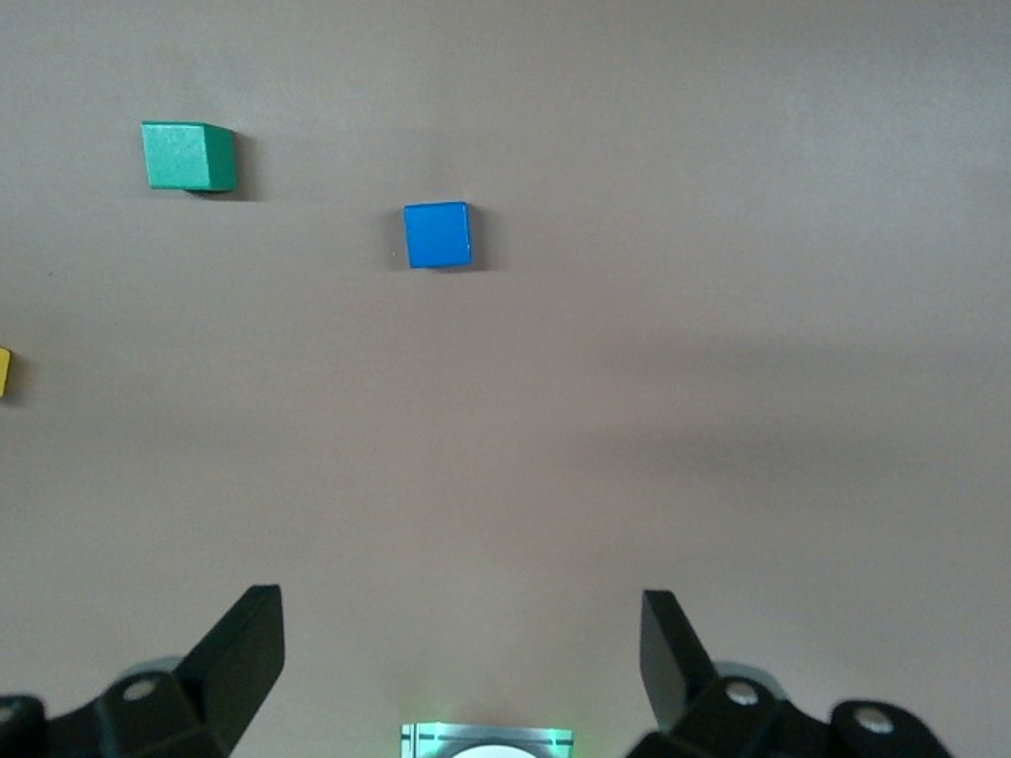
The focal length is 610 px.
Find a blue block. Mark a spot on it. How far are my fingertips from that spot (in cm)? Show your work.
Where the fingertips would meet: at (469, 604), depth ≈ 16.4 cm
Blue block: at (438, 236), depth ≈ 49.0 cm
Forward = object depth - fingertip depth = 49.0 - 16.4 = 32.6 cm
Right of the fingertips ≈ -4.6 cm
Down from the fingertips ≈ -17.6 cm
Total distance = √(forward² + right² + down²) = √(32.6² + (-4.6)² + (-17.6)²) = 37.3 cm
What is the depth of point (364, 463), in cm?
59.6
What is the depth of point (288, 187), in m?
0.524
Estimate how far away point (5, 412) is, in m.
0.577
